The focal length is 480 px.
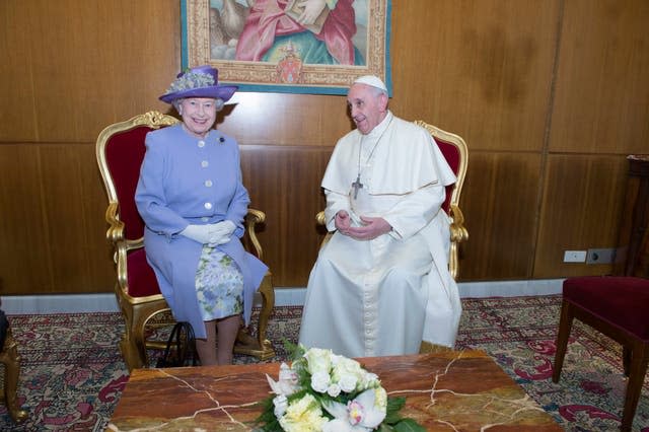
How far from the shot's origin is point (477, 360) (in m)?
1.90

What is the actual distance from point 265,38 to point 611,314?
9.18ft

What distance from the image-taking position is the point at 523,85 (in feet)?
12.8

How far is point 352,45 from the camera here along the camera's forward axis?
358cm

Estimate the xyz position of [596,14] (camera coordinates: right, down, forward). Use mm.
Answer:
(2197, -1625, 3869)

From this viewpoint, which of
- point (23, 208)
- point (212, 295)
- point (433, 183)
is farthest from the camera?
point (23, 208)

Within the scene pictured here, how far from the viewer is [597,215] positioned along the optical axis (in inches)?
167

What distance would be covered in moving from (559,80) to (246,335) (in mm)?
3189

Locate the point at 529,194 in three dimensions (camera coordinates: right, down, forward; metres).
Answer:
(1.76, -0.19, 4.11)

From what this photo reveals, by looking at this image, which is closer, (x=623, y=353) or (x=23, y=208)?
(x=623, y=353)

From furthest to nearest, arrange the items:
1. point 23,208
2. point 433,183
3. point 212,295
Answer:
1. point 23,208
2. point 433,183
3. point 212,295

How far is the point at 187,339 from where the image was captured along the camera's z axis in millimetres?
2475

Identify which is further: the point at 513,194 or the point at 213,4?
the point at 513,194

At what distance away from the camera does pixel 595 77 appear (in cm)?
398

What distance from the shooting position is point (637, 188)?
4.03m

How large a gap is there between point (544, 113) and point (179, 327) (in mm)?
3311

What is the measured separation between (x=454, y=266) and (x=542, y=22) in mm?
2273

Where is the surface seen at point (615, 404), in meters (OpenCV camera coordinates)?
(1.56, 1.01, 2.58)

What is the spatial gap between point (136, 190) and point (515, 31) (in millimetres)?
3078

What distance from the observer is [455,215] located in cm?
299

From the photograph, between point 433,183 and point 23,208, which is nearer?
point 433,183

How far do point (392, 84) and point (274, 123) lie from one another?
96 cm

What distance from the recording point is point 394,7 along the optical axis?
11.8 ft
